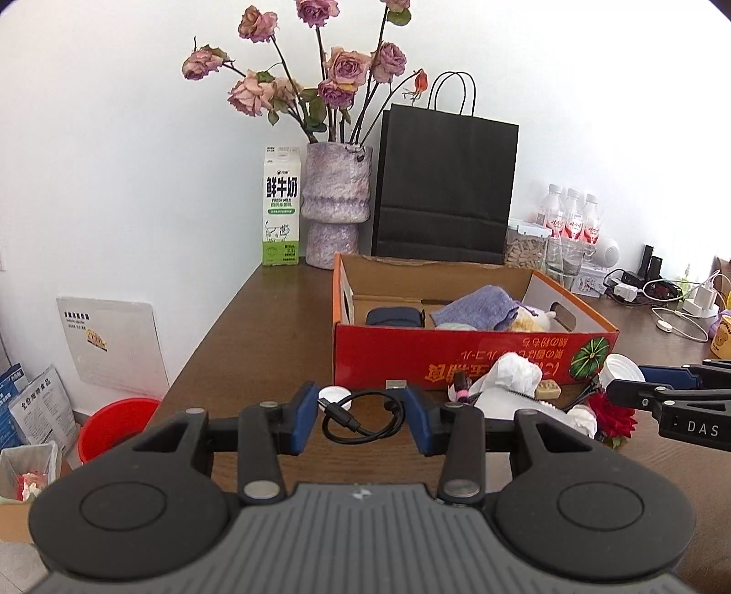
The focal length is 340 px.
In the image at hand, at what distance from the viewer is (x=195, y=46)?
532 millimetres

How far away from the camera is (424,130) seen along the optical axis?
0.564 metres

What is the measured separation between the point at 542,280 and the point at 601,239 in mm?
407

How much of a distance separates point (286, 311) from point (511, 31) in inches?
31.10

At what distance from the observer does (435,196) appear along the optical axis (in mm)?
605

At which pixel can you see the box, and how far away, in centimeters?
[457,354], 30.5 centimeters

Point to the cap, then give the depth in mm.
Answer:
(622, 368), 197 mm

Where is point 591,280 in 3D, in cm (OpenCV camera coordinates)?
(51.3, -5.7, 64.0)

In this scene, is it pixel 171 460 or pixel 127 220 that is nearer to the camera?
pixel 171 460

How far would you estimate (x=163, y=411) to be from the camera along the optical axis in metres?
0.263

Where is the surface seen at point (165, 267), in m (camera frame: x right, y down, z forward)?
(-0.499, -0.098, 0.756)

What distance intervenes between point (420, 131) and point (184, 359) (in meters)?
0.828

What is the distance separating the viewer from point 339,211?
59.7cm

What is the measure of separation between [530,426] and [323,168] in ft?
1.878

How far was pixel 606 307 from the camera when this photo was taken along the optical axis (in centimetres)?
59.8

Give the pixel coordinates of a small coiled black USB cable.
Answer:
(366, 423)

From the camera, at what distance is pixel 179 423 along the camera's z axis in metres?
0.085

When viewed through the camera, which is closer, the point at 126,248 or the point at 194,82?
the point at 194,82

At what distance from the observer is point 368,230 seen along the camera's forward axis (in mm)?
710

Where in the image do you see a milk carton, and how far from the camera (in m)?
(281,206), 0.617 m

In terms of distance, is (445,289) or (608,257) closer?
(445,289)
